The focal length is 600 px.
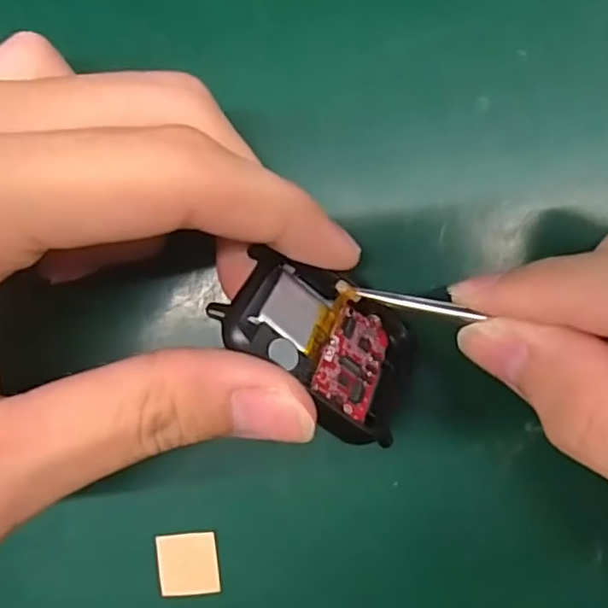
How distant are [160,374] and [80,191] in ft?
0.122

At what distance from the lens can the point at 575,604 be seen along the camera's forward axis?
14.9 centimetres

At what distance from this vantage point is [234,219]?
116 millimetres

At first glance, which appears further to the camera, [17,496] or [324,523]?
[324,523]

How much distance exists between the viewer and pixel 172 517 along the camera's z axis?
15.4cm

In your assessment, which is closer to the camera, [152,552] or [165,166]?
[165,166]

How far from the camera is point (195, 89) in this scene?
0.123m

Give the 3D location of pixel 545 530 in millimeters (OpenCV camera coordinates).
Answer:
(61, 57, 152)

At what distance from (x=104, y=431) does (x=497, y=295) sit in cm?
8.3

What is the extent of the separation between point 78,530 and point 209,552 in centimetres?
3.4

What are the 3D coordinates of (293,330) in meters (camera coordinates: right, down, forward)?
(-0.002, 0.006, 0.133)

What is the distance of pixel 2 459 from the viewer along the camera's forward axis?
10.4cm

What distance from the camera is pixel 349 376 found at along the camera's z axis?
13.4 cm

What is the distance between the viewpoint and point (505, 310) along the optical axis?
0.125m

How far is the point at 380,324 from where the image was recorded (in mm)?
149

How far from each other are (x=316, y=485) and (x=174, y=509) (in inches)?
1.45

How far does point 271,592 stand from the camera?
0.154 m

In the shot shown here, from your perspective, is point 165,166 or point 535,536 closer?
point 165,166

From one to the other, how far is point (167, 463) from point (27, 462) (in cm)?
5.0

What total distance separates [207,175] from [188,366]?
3.6 cm

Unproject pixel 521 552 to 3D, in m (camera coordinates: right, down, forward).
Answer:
(0.055, 0.063, 0.152)
